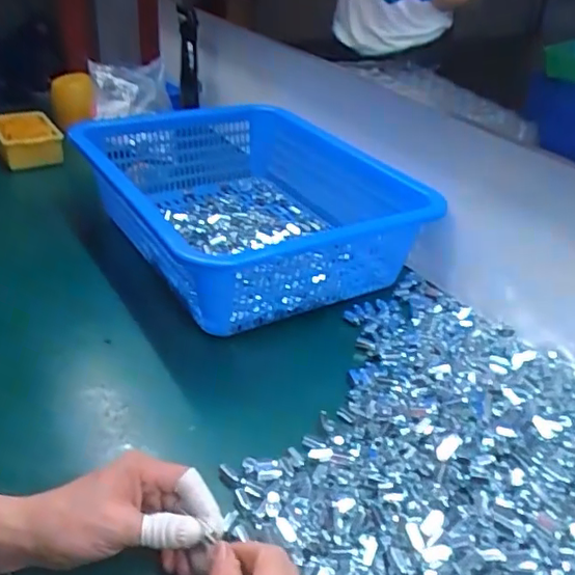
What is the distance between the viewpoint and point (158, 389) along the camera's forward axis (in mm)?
654

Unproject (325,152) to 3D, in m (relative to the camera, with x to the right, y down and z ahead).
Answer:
(0.056, -0.199, 0.880)

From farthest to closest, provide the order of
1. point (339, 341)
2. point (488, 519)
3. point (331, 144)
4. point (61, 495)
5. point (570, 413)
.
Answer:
point (331, 144), point (339, 341), point (570, 413), point (488, 519), point (61, 495)

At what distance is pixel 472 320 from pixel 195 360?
34.8 cm

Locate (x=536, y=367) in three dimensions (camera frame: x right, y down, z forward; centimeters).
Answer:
(26.1, 8.4, 63.1)

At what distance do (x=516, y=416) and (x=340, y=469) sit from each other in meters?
0.164

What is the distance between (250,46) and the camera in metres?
0.974

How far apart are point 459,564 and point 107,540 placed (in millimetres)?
252

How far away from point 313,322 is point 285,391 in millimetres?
134

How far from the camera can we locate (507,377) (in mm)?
633

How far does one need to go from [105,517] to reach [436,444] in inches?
10.87

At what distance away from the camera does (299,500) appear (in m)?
0.490

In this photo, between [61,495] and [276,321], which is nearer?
[61,495]

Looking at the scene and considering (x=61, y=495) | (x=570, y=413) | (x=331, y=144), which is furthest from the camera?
(x=331, y=144)

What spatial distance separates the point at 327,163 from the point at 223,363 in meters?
0.384

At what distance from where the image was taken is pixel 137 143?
0.949m

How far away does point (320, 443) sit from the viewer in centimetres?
56.1

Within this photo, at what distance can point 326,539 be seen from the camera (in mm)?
460

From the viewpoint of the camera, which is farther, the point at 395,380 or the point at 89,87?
the point at 89,87

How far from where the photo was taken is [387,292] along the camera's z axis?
2.589 feet

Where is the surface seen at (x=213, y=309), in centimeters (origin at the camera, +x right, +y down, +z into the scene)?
(-7.9, 2.4, 63.8)

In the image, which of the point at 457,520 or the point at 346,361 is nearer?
the point at 457,520

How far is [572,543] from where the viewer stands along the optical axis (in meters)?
0.455
